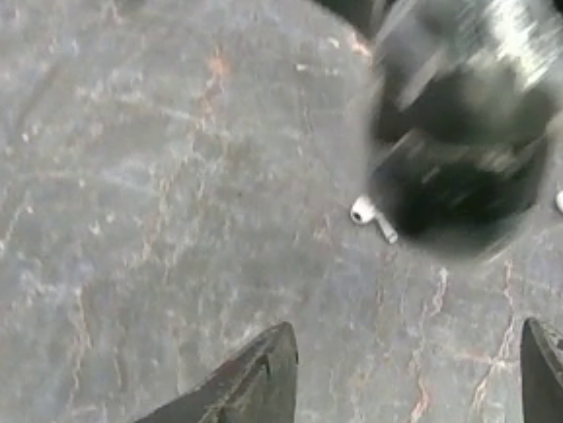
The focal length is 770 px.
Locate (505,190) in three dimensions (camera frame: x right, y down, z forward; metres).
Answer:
(0.026, -0.003, 0.087)

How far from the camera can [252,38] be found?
1.787 feet

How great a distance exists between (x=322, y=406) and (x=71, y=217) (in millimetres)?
155

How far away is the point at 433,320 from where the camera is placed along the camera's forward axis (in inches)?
14.81

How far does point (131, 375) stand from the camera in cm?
33.1

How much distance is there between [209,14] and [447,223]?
49.0cm

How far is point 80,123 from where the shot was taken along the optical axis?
44.5 cm

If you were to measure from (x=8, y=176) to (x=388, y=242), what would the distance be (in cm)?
19.4

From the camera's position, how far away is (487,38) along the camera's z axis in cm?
8.3

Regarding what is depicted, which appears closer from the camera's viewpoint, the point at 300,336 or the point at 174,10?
the point at 300,336

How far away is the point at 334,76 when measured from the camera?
52.5cm

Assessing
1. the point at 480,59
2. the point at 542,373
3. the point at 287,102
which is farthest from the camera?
the point at 287,102

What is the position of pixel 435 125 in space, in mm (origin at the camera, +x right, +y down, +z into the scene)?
(17, -10, 84)

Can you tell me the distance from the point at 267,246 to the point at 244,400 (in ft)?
0.95

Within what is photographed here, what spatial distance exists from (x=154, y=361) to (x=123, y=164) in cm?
12.9

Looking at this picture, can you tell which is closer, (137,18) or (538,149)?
(538,149)

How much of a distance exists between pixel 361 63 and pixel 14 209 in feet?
0.85

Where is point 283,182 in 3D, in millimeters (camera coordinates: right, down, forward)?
(2, -16, 436)

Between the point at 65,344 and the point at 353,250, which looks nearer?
the point at 65,344

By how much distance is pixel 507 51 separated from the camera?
0.271 feet

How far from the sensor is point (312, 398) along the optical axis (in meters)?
0.33

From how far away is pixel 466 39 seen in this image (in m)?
0.08

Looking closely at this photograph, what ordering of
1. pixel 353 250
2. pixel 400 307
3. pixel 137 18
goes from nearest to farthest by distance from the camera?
1. pixel 400 307
2. pixel 353 250
3. pixel 137 18
